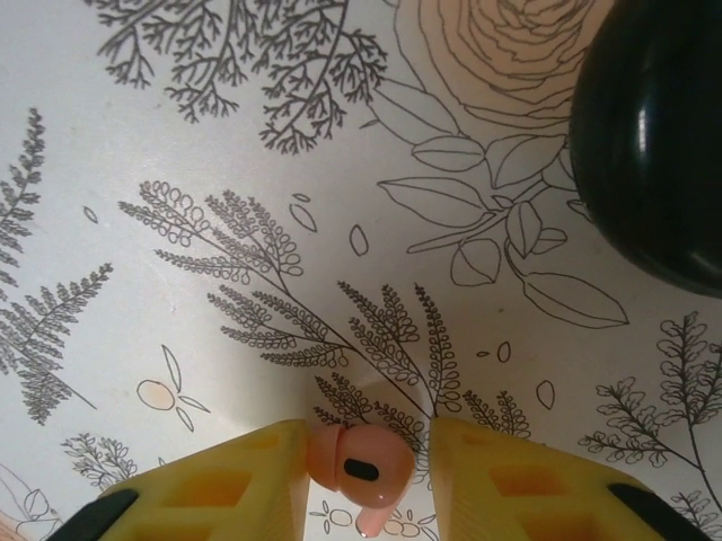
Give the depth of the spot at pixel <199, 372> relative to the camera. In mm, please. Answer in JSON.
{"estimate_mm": 92}
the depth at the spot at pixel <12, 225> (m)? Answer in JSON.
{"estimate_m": 0.082}
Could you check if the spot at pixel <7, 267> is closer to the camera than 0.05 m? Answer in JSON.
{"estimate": false}
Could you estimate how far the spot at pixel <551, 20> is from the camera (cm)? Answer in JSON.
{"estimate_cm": 6.1}
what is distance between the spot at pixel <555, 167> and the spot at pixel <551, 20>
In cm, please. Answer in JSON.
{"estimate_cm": 2.1}
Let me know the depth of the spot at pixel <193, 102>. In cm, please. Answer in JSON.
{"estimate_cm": 7.0}
